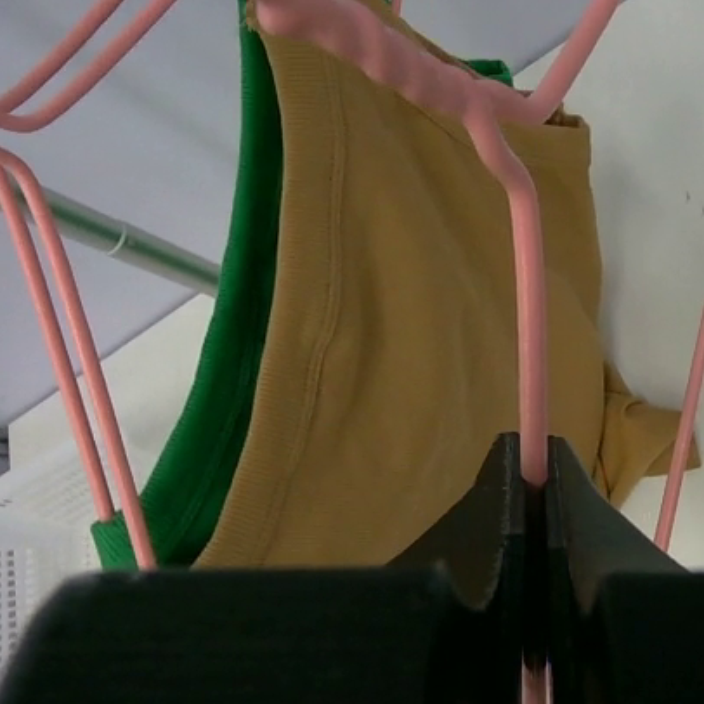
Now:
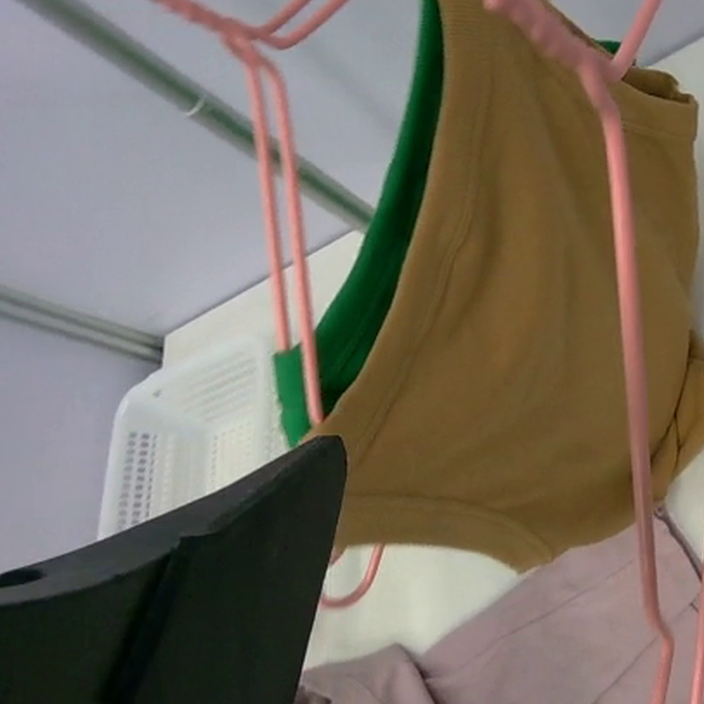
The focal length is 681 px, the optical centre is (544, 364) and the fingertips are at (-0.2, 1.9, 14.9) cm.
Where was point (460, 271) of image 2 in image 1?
[334, 371]
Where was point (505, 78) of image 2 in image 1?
[362, 128]
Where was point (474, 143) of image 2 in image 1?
[331, 213]
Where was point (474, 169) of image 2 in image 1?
[336, 244]
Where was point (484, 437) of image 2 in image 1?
[391, 555]
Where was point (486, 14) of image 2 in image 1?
[327, 54]
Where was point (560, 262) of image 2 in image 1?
[456, 332]
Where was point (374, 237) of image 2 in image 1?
[215, 346]
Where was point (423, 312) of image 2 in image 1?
[293, 432]
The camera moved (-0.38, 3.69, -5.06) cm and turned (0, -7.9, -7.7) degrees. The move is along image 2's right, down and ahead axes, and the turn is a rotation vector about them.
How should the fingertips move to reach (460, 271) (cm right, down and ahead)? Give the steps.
Same point in image 1: (334, 371)
Lens distortion: small
Without the rotation = (334, 371) rotated by (0, 7.9, 7.7) degrees = (434, 350)
Shift in y = 350 - 271 = 79 px
Pixels from centre = 350 - 364 = -14 px
Depth = (focal length * move down - pixels from centre * move ahead) / shift = (681 * 3.69 - (-14) * (-5.06)) / 79 = (2512.89 - 70.84) / 79 = 2442.05 / 79 = 30.9 cm
Right of the camera = (x - centre x) * depth / focal length = (460 - 544) * 30.9 / 681 = -3.8 cm
Down from the camera = (y - centre y) * depth / focal length = (271 - 364) * 30.9 / 681 = -4.2 cm
Offset = (right, down, depth) - fingertips = (-3.8, -4.2, 30.9) - (-0.2, 1.9, 14.9) = (-3.6, -6.1, 16.0) cm
Is that point where the fingertips would close? no
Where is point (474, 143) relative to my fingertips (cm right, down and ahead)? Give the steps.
Same point in image 1: (331, 213)
Lens distortion: small
Without the rotation = (331, 213) rotated by (0, 7.9, 7.7) degrees = (451, 197)
Shift in y = 197 - 143 = 54 px
Pixels from centre = 197 - 364 = -167 px
Depth = (focal length * move down - pixels from centre * move ahead) / shift = (681 * 3.69 - (-167) * (-5.06)) / 54 = (2512.89 - 845.02) / 54 = 1667.87 / 54 = 30.9 cm
Right of the camera = (x - centre x) * depth / focal length = (474 - 544) * 30.9 / 681 = -3.2 cm
Down from the camera = (y - centre y) * depth / focal length = (143 - 364) * 30.9 / 681 = -10.0 cm
Offset = (right, down, depth) - fingertips = (-3.2, -10.0, 30.9) - (-0.2, 1.9, 14.9) = (-3.0, -11.9, 16.0) cm
Is that point where the fingertips would close? no
